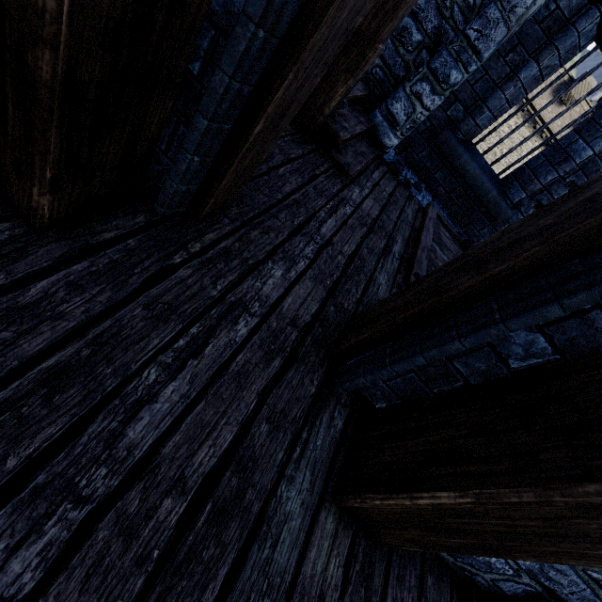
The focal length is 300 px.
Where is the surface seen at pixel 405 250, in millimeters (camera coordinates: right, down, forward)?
(1246, -598, 3576)

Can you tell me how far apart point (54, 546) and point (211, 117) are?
1445mm

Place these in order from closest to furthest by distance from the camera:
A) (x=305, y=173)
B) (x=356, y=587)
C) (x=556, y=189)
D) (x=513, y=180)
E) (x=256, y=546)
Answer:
(x=256, y=546) → (x=356, y=587) → (x=305, y=173) → (x=556, y=189) → (x=513, y=180)

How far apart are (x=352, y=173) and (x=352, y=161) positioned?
28 cm

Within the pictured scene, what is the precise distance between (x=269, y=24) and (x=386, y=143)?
157 inches

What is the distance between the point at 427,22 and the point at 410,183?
1929 millimetres

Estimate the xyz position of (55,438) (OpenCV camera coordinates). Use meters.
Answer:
(-0.77, 0.44, 0.95)

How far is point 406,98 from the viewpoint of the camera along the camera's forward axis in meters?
4.02

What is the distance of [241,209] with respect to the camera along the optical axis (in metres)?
2.02

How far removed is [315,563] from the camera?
1.26 meters

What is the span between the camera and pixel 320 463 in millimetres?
1502

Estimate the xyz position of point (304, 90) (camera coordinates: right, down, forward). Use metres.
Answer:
(0.01, -0.92, 1.32)

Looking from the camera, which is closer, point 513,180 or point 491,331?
point 491,331

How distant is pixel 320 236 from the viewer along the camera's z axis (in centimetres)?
249

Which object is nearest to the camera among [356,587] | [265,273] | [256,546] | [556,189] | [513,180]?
[256,546]

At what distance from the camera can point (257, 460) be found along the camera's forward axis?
131cm

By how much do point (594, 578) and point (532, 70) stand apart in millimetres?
5710

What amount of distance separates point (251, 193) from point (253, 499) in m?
1.86

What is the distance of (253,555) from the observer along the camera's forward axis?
1138 millimetres

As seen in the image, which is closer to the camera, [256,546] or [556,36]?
[256,546]

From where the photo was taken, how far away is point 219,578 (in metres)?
1.04

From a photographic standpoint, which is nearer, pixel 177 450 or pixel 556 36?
pixel 177 450

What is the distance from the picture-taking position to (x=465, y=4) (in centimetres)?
353
